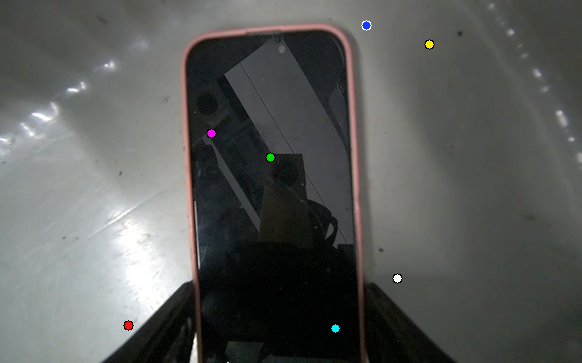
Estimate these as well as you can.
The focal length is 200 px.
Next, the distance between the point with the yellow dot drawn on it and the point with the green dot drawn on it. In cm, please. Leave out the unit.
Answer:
9.2
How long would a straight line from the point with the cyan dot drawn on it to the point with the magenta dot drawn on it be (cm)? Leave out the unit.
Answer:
9.7
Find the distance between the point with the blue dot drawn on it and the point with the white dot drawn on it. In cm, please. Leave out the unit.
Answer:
11.5
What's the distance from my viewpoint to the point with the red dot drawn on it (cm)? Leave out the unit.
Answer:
9.8
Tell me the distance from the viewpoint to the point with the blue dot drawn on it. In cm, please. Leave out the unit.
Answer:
9.9
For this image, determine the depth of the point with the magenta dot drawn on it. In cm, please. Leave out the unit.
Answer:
9.2
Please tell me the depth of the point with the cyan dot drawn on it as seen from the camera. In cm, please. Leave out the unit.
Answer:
8.9
